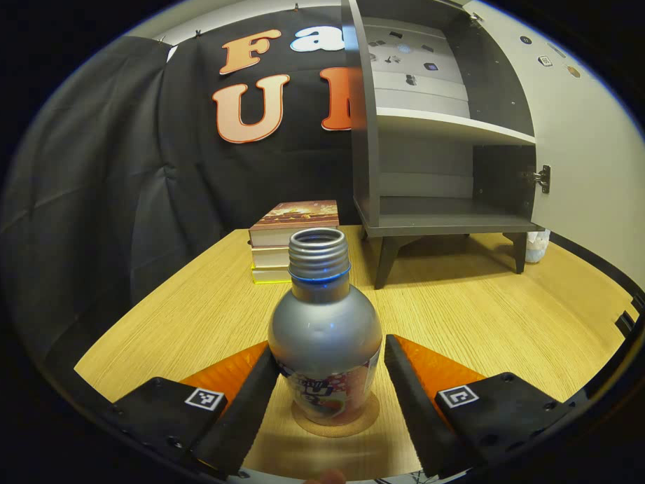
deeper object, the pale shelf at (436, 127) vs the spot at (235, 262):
spot at (235, 262)
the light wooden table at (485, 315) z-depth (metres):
0.277
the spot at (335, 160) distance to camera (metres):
0.711
